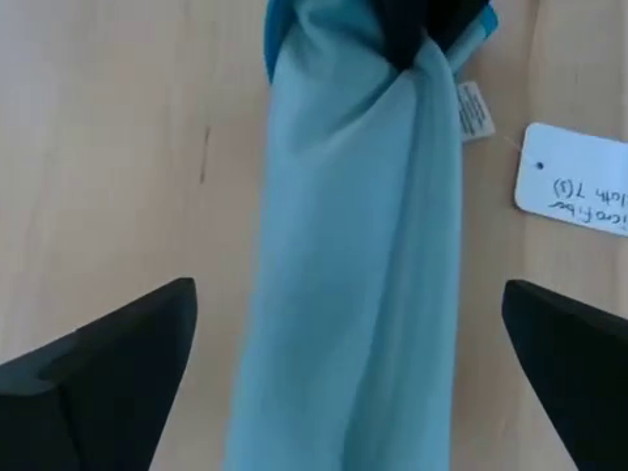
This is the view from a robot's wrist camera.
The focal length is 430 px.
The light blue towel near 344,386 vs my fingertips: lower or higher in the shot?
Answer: lower
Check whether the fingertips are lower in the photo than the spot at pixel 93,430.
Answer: no
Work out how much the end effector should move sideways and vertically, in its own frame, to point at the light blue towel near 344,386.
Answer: 0.4 cm right, 3.5 cm down
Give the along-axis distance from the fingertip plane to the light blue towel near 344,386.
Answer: 1.3 cm
